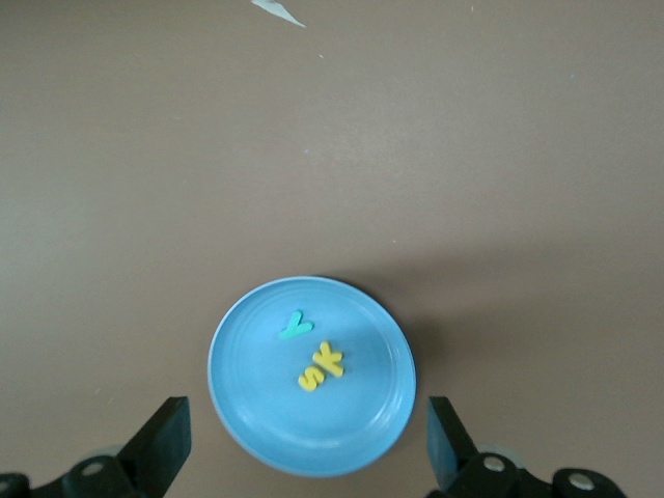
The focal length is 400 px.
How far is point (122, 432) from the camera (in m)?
0.435
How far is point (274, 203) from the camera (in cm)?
38.2
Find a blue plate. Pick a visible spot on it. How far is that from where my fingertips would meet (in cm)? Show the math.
Where the fingertips would meet: at (310, 405), depth ≈ 16.4 cm
Blue plate: at (330, 430), depth ≈ 40.0 cm
Ahead = object depth − fingertip depth = 40.0 − 16.4 = 23.6 cm
Right of the fingertips ≈ 0.6 cm
Down from the fingertips ≈ 11.4 cm
Total distance = √(ahead² + right² + down²) = √(23.6² + 0.6² + 11.4²) = 26.2 cm
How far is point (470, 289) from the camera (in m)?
0.371
